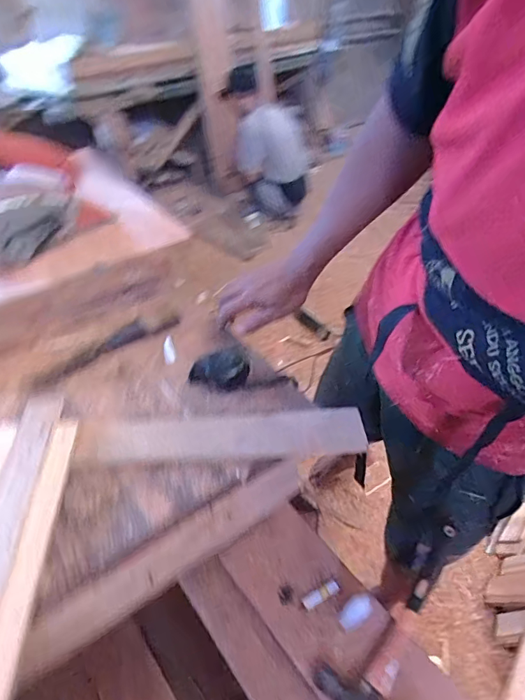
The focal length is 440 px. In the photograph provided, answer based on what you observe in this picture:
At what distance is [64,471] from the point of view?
1.566 feet

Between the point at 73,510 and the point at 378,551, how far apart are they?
113.4 centimetres

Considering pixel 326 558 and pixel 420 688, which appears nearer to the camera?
pixel 420 688

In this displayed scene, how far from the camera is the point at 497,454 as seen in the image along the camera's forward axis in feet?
1.750

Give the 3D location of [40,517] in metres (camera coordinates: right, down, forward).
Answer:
(-0.226, 0.171, 0.437)

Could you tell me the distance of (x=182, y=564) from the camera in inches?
19.93

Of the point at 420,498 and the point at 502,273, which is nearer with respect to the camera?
the point at 502,273

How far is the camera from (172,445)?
0.514 metres

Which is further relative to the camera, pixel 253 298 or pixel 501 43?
pixel 253 298

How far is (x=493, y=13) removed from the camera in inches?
8.69

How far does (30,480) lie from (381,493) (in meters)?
1.222

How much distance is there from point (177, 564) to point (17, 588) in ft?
0.554

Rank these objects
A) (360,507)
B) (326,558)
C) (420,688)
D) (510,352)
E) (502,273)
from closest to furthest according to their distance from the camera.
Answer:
(502,273) < (510,352) < (420,688) < (326,558) < (360,507)

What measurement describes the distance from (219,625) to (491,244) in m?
0.567

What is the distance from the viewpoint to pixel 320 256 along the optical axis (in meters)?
0.592

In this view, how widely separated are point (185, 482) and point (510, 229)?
0.386 m

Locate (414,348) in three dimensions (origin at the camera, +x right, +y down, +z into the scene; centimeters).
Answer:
(16.2, -0.2, 48.0)

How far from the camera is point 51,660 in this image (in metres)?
0.430

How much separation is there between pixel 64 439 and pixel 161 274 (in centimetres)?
34.5

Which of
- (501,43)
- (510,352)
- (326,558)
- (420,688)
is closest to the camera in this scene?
(501,43)

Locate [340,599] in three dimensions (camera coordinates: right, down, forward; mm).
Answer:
(96, 308, 539)

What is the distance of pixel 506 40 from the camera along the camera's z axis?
218 millimetres

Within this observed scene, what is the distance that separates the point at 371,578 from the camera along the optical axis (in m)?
1.283
